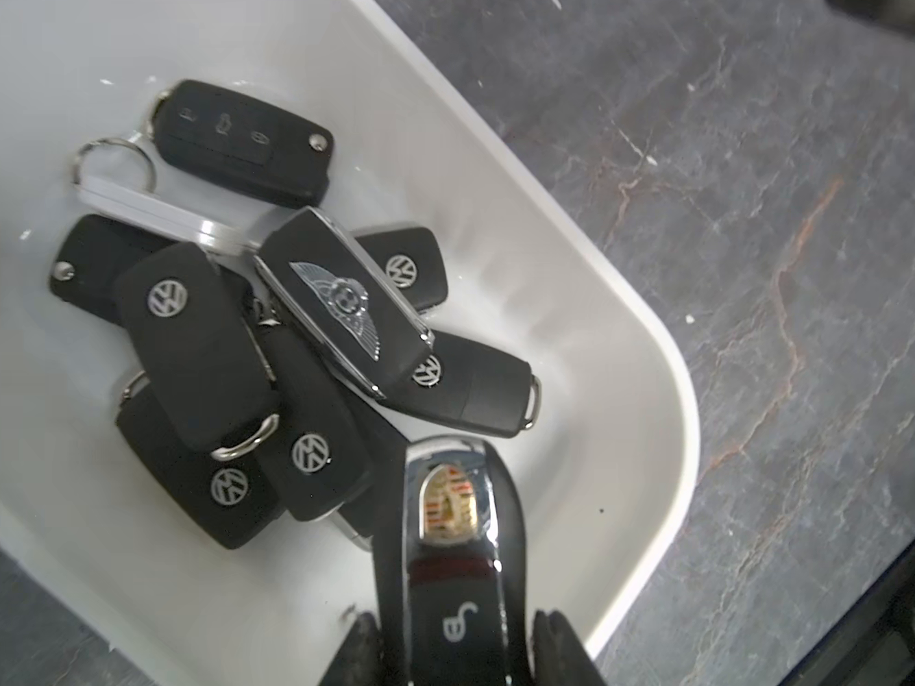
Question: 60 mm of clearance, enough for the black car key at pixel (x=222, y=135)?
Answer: yes

